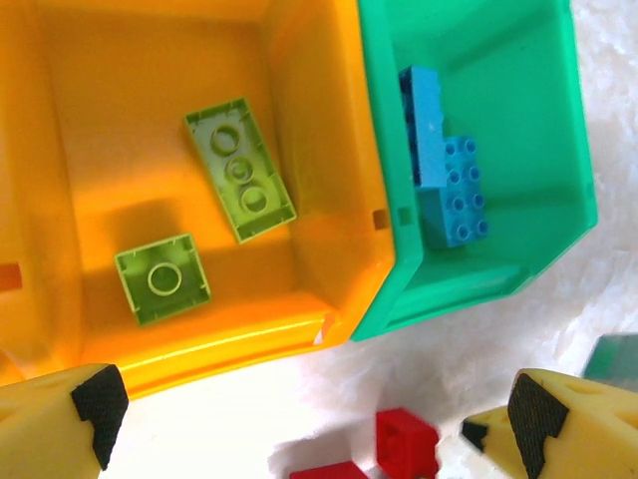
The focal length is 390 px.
The physical width of the green brick at (162, 276) comes out to 3.2 cm.
Depth comparison of the orange bin at (103, 177) and the blue brick at (420, 82): the farther is the blue brick.
The Euclidean distance from the orange bin at (103, 177) to the blue brick at (420, 82) measures 16.4 cm.
